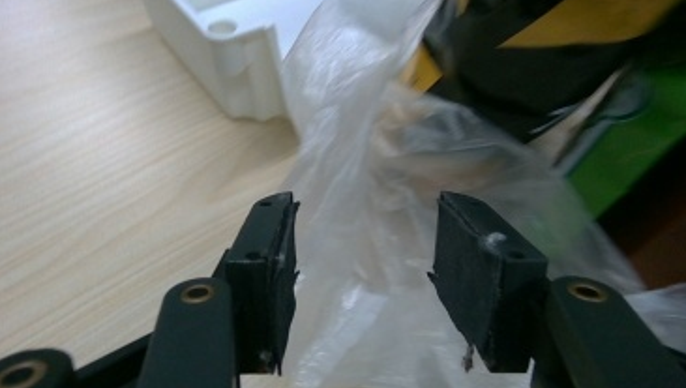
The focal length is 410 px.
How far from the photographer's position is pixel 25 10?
0.37 meters

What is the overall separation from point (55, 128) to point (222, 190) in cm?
13.6

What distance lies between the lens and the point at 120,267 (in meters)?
0.22

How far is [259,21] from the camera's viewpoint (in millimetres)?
366

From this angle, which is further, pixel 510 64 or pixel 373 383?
pixel 373 383

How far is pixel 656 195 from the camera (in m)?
0.14

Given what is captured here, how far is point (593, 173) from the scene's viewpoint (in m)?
0.14

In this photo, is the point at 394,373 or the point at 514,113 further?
the point at 394,373

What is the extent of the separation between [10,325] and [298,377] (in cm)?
14.7

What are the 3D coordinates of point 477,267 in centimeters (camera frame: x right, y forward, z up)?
(2.6, 8.1, -1.4)

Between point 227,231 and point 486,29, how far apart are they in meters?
0.17

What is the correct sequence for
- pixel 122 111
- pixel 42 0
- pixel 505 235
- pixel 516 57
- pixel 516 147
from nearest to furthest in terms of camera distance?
1. pixel 505 235
2. pixel 516 57
3. pixel 516 147
4. pixel 122 111
5. pixel 42 0

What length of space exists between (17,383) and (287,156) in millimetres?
225

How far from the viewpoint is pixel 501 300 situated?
0.07m

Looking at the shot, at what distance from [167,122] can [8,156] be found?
10.3cm

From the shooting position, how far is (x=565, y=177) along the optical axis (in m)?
0.15

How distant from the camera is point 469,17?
130 millimetres

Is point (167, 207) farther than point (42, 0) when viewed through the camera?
No

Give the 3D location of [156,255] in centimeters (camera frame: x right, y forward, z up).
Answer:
(-10.3, 22.3, -3.4)

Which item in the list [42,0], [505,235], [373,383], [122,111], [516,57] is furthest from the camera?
[42,0]

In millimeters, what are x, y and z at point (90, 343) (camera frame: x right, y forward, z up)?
(-122, 193, -73)

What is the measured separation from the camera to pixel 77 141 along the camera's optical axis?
0.27 m

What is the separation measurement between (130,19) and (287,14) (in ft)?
0.47
